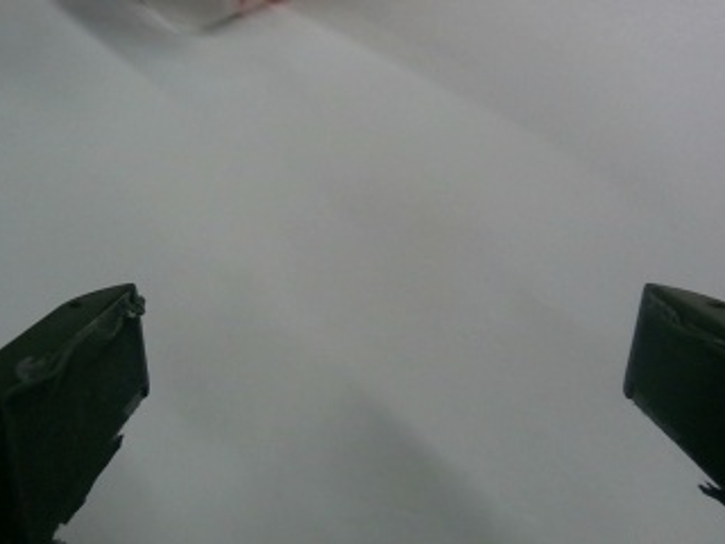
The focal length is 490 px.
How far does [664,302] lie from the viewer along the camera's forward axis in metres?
0.082

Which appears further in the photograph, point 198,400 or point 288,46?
point 288,46

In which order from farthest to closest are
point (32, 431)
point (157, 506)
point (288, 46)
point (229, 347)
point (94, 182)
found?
1. point (288, 46)
2. point (94, 182)
3. point (229, 347)
4. point (157, 506)
5. point (32, 431)

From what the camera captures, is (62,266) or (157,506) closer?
(157,506)

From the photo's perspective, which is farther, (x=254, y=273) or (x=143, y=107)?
(x=143, y=107)

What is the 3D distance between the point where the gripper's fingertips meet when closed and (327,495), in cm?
7.0

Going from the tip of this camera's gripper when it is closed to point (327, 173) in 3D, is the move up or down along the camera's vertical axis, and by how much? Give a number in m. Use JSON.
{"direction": "up", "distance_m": 0.049}

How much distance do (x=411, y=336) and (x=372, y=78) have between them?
0.147 metres

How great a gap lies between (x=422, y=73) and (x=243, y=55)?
0.095 metres

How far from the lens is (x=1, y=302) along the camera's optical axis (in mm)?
170

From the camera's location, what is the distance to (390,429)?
157 mm

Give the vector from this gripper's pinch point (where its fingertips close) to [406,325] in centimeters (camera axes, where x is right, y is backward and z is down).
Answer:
(1.2, -6.4, 1.3)

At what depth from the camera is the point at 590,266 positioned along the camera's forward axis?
0.647 feet

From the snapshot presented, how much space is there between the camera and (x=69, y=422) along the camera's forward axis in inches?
2.50

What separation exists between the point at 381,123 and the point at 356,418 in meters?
0.141

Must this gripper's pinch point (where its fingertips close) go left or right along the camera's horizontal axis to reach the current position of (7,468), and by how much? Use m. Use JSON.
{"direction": "left", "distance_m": 0.044}

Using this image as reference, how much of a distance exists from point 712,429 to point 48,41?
315 mm

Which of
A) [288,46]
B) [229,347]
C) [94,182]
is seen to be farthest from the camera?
[288,46]

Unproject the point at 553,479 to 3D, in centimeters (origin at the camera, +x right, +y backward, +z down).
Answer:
(5.8, -15.2, 6.3)

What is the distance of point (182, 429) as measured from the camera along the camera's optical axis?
153 mm

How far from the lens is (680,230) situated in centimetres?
21.2

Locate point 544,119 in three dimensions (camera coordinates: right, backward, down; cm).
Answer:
(9.0, -24.6, -7.5)

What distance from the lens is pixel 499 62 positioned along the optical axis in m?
0.270

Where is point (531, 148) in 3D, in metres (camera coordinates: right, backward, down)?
(0.079, -0.233, -0.058)

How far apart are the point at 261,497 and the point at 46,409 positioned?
0.099 metres

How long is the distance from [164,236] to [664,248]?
20.2 centimetres

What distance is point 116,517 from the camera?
13.8 cm
